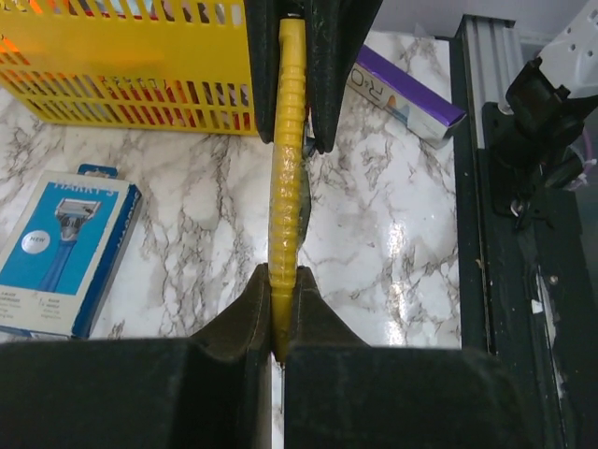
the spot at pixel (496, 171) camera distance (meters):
0.500
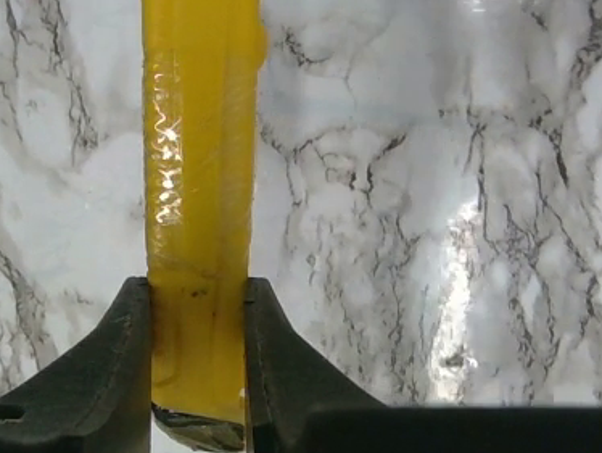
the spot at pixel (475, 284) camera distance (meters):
0.253
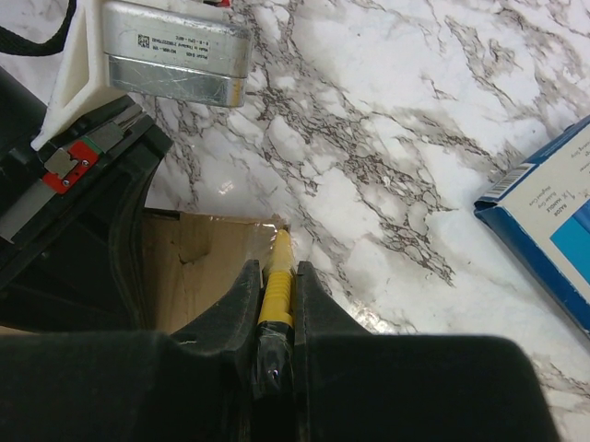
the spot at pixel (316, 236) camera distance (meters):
0.272
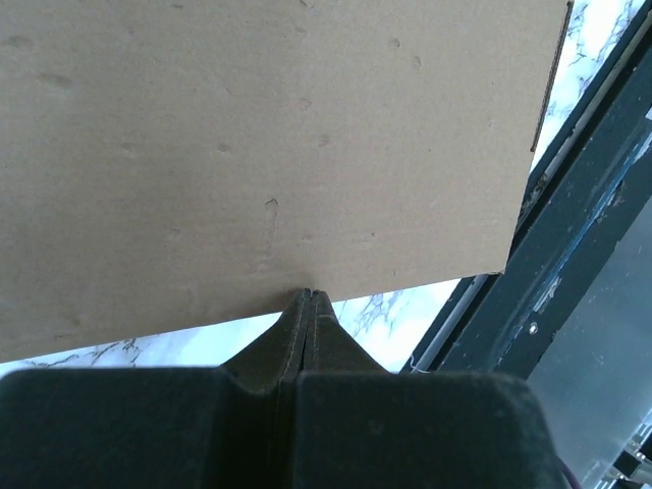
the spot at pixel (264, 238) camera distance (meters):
0.135
